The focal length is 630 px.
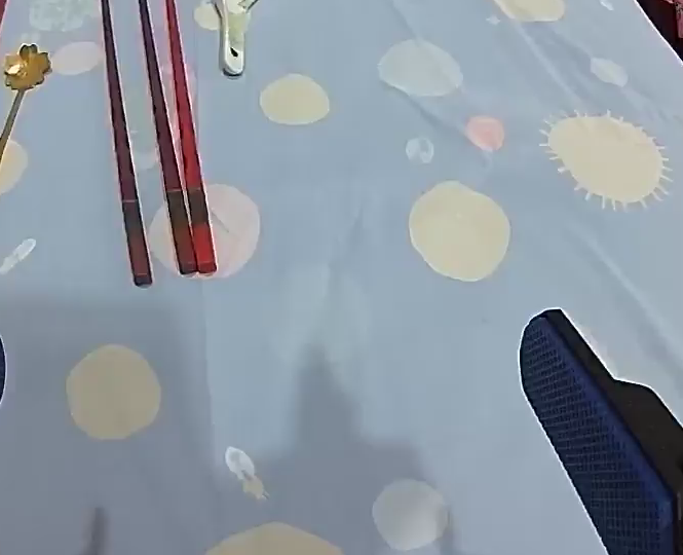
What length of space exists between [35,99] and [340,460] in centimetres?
23.4

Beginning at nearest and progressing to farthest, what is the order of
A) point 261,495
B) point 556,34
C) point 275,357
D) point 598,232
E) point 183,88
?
point 261,495
point 275,357
point 598,232
point 183,88
point 556,34

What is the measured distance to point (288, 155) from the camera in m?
0.280

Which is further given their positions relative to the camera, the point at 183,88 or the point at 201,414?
the point at 183,88

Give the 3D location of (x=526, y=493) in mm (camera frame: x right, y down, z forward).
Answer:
(63, 75, 203)

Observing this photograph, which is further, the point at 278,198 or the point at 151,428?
the point at 278,198

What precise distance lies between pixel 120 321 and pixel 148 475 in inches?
2.42

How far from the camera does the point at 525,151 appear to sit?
290 millimetres

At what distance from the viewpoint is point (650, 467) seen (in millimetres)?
77

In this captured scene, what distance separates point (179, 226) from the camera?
254mm

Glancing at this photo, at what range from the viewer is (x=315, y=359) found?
0.745 feet

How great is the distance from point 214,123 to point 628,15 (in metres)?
0.288

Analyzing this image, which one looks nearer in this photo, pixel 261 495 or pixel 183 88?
pixel 261 495

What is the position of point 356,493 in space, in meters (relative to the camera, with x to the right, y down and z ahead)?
(0.006, 0.071, 0.200)

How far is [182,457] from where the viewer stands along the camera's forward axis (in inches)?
7.95

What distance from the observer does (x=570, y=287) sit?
251 millimetres

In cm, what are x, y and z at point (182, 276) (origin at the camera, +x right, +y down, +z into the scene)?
(-6.1, 0.1, 24.1)

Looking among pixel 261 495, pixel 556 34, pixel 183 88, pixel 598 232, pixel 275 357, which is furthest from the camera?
pixel 556 34

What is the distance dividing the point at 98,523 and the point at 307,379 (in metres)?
0.087

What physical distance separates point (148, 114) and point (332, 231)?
4.38 inches

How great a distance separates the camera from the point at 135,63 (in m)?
0.311

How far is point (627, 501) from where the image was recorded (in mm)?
80

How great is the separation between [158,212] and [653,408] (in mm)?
216
